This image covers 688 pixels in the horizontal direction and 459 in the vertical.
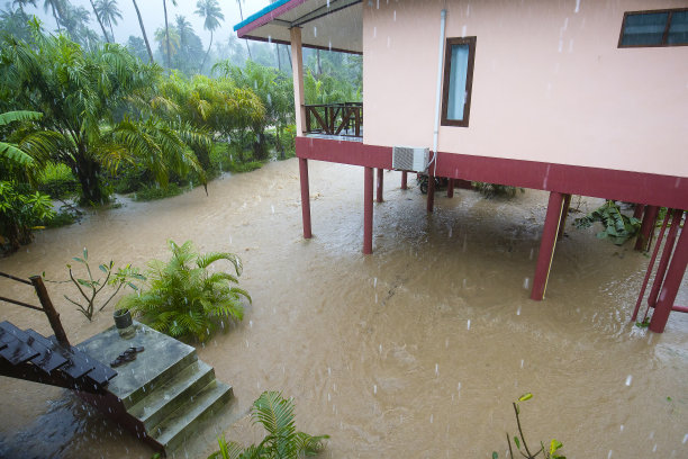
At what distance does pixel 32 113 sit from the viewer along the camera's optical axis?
768 centimetres

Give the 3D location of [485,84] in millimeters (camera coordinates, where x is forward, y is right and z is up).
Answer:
(5789, 2376, 2432)

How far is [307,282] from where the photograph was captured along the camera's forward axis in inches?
305

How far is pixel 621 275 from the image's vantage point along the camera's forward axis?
292 inches

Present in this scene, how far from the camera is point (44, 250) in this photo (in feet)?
30.3

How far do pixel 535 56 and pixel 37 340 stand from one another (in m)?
7.82

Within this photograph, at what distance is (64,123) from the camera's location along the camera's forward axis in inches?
390

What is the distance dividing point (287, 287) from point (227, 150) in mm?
13312

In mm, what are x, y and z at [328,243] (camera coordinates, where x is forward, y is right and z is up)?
(9617, -425, -393)

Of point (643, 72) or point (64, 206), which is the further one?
point (64, 206)

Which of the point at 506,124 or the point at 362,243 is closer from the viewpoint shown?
the point at 506,124

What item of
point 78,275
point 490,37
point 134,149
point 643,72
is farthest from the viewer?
point 134,149

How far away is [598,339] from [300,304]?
5233 millimetres

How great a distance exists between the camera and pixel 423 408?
4.60 metres

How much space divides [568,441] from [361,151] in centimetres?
600

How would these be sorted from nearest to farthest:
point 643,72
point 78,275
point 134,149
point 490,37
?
point 643,72 → point 490,37 → point 78,275 → point 134,149

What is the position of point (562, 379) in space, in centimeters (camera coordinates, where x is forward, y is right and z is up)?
(491, 313, -215)

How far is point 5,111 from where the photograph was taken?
8.62 metres

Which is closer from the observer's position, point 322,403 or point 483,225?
point 322,403

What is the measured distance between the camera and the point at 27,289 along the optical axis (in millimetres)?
7691

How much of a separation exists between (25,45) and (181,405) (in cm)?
977

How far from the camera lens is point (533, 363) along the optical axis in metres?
5.22

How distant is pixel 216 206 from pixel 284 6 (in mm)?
7942
